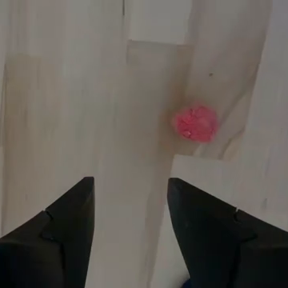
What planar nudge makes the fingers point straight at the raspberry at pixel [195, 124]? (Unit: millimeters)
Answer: Right 49 mm, up 9 mm.
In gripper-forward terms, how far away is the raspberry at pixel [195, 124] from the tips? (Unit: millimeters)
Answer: 76 mm.
